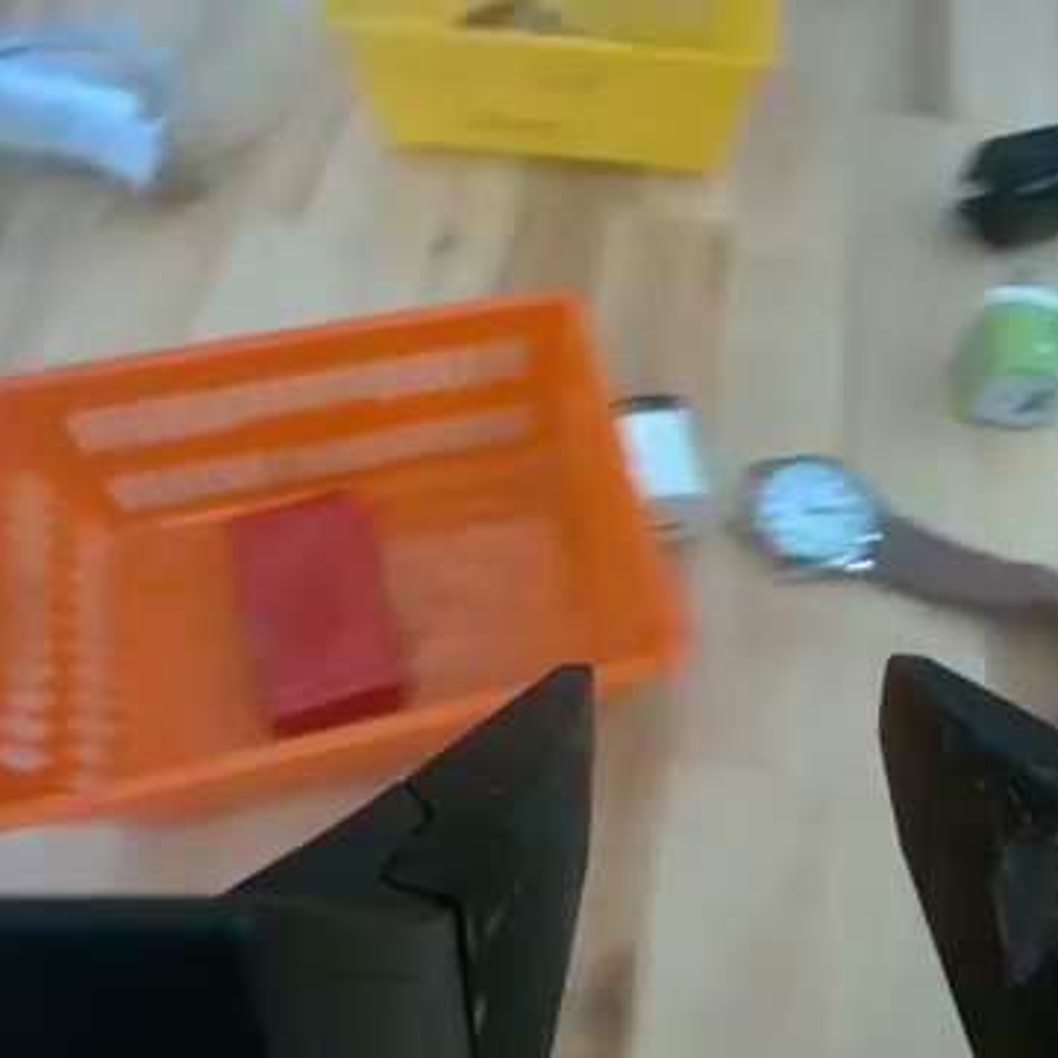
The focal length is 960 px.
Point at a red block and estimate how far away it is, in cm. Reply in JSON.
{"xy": [315, 601], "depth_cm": 25.1}
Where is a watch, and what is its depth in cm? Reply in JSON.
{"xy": [815, 515], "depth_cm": 28.9}
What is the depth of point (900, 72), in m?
0.411
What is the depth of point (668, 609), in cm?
21.4
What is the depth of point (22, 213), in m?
0.336
